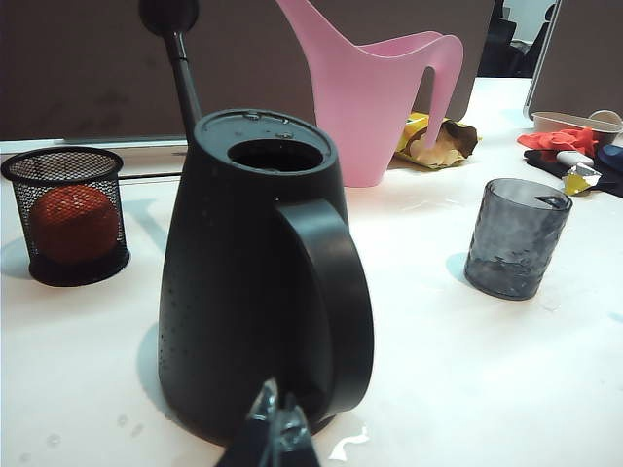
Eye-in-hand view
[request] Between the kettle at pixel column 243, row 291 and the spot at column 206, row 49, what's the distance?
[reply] 57.3 cm
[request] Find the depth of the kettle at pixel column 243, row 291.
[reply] 22.5 cm
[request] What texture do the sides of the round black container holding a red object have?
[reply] A fine wire mesh
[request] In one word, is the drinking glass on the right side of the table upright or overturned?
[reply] Upright
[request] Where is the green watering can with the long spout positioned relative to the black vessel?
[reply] The watering can is pink; it is behind the black vessel.
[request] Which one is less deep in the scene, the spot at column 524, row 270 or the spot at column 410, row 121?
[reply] the spot at column 524, row 270
